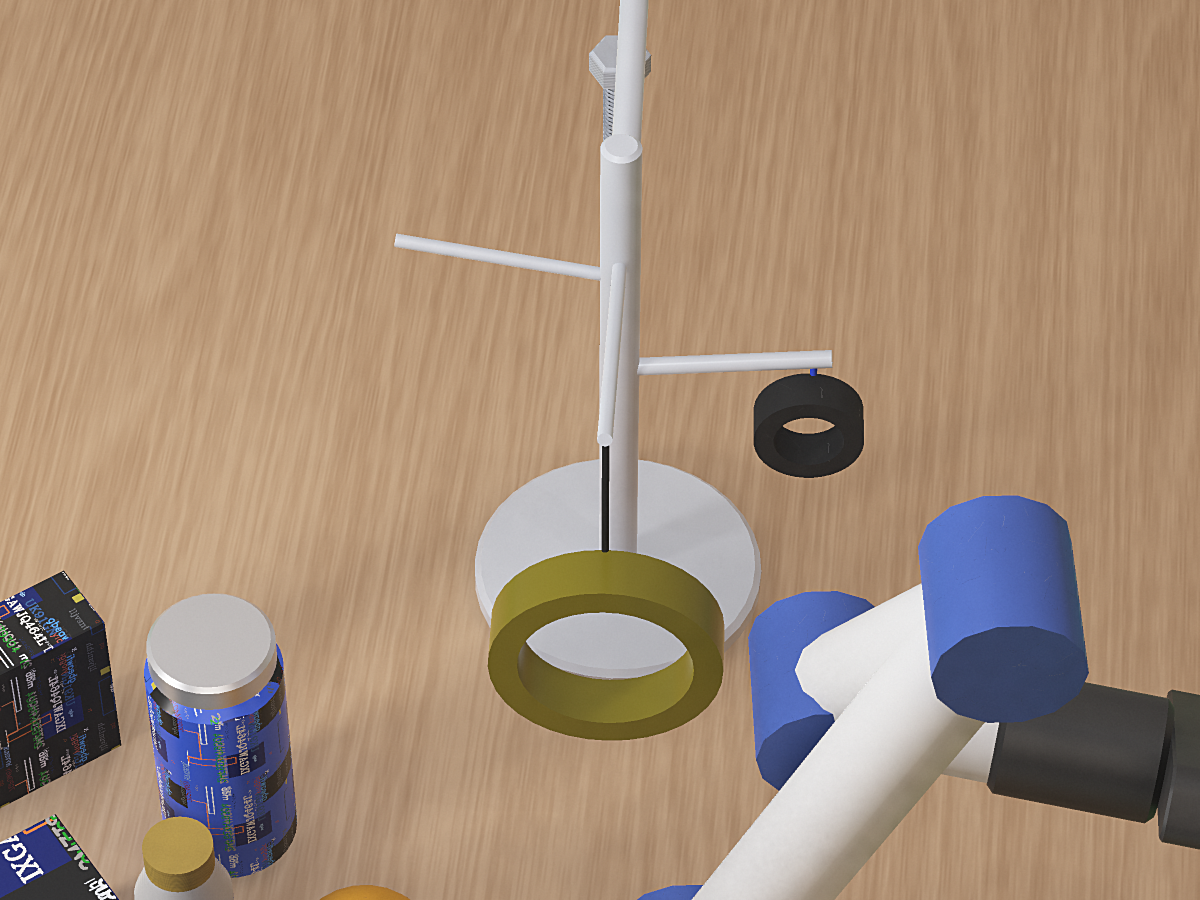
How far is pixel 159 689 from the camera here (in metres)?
1.792

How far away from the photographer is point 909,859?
74.36 inches

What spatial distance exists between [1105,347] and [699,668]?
40.6 centimetres

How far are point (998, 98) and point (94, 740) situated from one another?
0.626 meters

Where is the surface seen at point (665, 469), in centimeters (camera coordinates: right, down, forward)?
(3.2, 0.9, 202.5)

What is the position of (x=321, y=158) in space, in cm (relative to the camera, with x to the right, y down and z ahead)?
(-14.6, -15.3, 218.7)

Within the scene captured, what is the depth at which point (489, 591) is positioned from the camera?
1.974 m

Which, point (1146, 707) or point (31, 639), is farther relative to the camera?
point (31, 639)

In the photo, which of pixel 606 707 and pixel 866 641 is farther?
pixel 606 707

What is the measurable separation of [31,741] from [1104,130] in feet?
2.236

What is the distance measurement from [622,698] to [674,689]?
0.027m

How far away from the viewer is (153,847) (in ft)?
5.773

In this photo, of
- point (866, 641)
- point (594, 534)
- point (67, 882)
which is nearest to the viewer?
point (866, 641)

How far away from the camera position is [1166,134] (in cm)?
220.0

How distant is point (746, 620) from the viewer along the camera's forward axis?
1971 mm

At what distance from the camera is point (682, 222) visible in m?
2.156

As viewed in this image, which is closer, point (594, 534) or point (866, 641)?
point (866, 641)

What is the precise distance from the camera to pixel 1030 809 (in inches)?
75.10

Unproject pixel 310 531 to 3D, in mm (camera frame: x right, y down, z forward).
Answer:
(-140, 39, 2017)

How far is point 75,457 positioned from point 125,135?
22.6 centimetres

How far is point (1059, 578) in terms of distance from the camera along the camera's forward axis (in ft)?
4.974

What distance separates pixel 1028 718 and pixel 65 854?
479 mm

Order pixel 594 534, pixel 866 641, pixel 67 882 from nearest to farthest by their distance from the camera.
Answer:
pixel 866 641
pixel 67 882
pixel 594 534
